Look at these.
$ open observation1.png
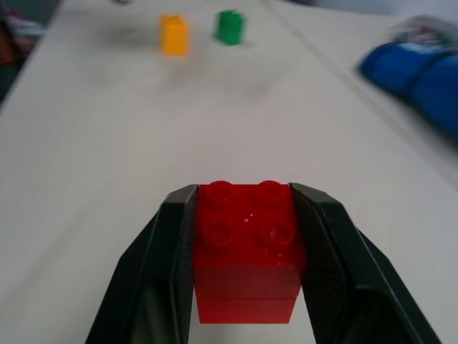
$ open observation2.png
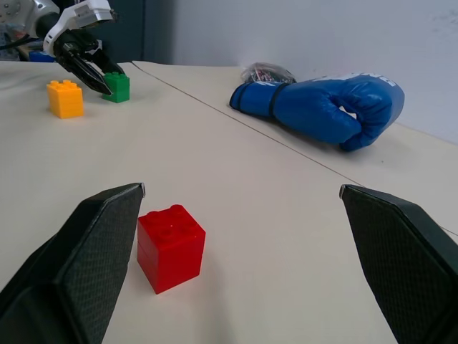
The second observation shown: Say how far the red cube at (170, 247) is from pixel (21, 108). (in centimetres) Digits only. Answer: 33.8
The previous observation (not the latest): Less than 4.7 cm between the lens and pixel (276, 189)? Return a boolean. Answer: false
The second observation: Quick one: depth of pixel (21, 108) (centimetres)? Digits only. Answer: 36.3
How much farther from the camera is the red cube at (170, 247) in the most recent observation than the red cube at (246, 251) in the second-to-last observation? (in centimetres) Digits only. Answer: 7.7
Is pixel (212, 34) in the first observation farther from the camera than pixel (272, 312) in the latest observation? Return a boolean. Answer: true
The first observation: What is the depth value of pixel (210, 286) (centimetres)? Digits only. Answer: 8.2
